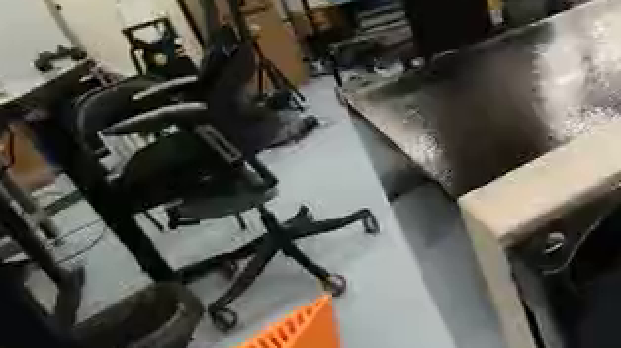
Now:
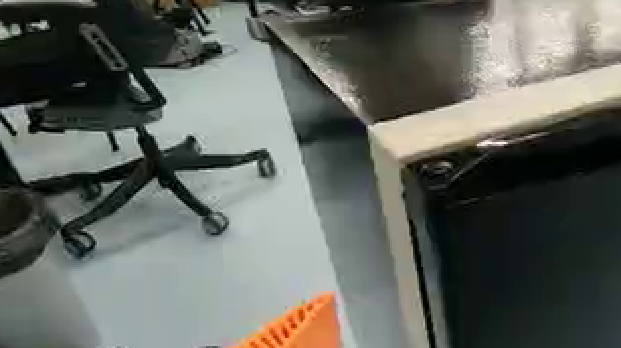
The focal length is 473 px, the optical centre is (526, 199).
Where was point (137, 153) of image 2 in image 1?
[262, 229]
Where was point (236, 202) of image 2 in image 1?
[349, 261]
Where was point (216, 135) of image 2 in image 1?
[326, 199]
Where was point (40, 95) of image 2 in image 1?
[175, 194]
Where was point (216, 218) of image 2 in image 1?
[335, 280]
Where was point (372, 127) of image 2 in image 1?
[462, 199]
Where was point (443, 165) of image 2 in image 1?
[555, 237]
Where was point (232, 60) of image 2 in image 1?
[328, 130]
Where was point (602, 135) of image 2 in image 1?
out of view
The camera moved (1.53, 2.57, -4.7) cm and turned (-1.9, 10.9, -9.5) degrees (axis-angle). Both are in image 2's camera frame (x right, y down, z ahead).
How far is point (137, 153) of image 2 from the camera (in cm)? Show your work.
Same point in image 1: (262, 229)
Lens distortion: small
Corrected for the turn = (262, 229) rotated by (1.9, -10.9, 9.5) degrees = (128, 158)
Parallax in x = 128 − 137 = -9 px, too small to triangulate
Depth by eye ≈ 196.8 cm
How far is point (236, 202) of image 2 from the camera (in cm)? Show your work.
Same point in image 1: (349, 261)
Lens distortion: small
Corrected for the turn = (349, 261) rotated by (1.9, -10.9, 9.5) degrees = (231, 210)
Parallax in y = 210 − 202 = 8 px, too small to triangulate
Depth by eye ≈ 165.1 cm
